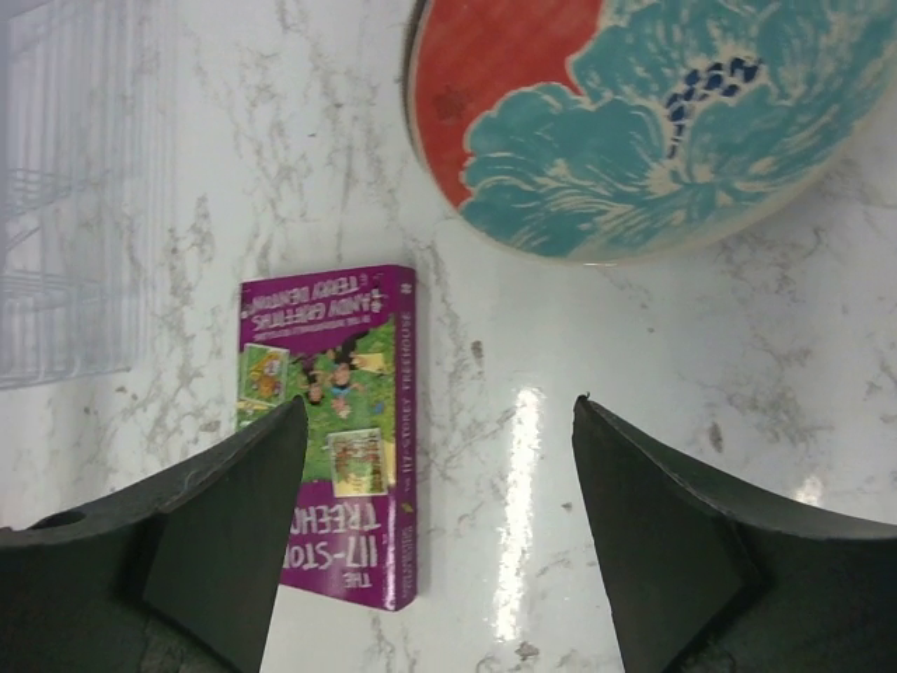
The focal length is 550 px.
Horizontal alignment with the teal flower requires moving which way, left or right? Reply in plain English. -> In the photo, the teal flower is found to the right of the gripper.
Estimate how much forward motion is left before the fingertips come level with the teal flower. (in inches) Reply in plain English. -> The along-axis distance from the fingertips to the teal flower works out to 5.3 inches.
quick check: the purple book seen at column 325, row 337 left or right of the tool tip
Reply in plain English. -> With respect to the fingers, the purple book is located on the left.
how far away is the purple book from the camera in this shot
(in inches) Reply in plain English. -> Seen from the camera, the purple book lies at a depth of 13.3 inches.
